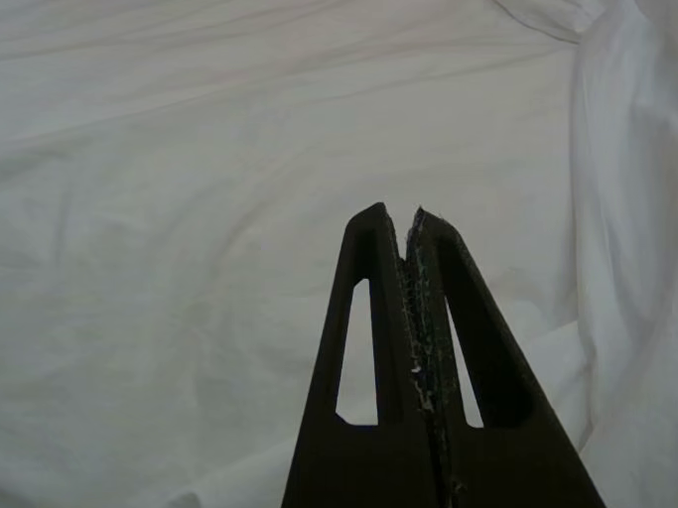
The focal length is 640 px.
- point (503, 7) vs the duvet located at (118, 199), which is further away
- Point (503, 7)
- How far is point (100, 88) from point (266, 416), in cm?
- Approximately 26.0 cm
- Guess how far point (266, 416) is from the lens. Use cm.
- Approximately 36.3 cm
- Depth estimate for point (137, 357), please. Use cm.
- Approximately 37.6 cm
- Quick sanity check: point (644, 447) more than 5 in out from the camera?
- Yes
